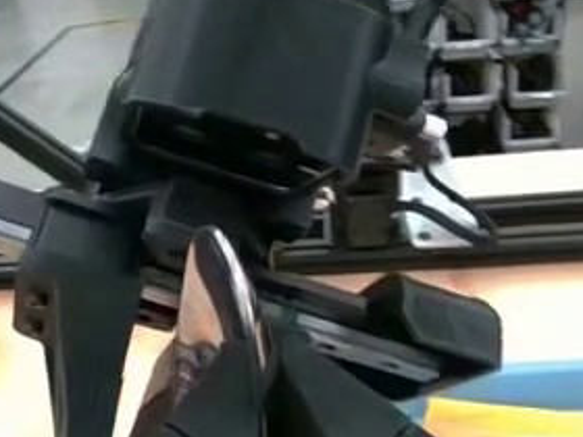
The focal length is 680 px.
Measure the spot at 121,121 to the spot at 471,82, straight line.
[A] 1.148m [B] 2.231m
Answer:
B
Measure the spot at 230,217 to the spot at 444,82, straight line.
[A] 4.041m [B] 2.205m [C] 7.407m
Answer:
B
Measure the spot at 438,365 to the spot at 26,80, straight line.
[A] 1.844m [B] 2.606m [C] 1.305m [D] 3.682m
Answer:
D
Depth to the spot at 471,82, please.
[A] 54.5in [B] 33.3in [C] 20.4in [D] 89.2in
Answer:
D
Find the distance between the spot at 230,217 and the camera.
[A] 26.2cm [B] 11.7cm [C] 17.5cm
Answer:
C
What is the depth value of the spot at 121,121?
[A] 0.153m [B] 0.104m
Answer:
A
